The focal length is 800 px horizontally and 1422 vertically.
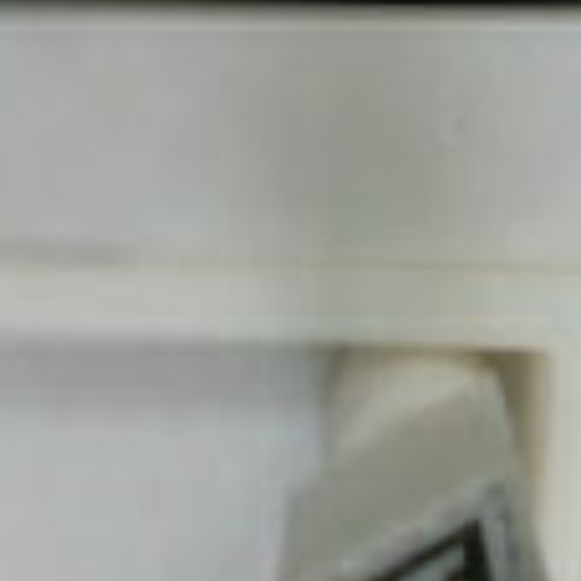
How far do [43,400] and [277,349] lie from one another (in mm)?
43

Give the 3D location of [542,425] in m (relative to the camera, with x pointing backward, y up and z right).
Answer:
(-0.118, -0.012, 0.038)

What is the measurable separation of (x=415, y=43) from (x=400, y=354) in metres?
0.028

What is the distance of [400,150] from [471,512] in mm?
34

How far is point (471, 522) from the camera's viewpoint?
0.304ft

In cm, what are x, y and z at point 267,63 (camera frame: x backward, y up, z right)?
(-11.6, 1.8, -0.3)

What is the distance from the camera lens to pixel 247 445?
0.497 ft

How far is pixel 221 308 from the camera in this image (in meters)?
0.121

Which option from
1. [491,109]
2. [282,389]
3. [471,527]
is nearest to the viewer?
[471,527]

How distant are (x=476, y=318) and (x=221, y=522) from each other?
2.32 inches

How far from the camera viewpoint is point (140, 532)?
0.156 meters

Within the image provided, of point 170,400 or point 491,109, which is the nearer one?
point 491,109

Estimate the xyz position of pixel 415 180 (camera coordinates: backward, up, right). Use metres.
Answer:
(-0.115, 0.009, 0.018)

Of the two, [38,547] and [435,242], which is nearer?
[435,242]

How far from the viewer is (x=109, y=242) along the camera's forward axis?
0.122 metres

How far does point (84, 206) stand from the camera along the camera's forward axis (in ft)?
0.399

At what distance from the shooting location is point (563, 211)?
113 millimetres

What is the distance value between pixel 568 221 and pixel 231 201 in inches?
1.94

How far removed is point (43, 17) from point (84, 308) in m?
0.024

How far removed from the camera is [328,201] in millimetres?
117

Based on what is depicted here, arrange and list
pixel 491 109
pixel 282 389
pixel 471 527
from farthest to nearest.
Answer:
pixel 282 389 > pixel 491 109 > pixel 471 527

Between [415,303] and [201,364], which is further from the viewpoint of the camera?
[201,364]

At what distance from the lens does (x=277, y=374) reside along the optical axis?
5.86 inches
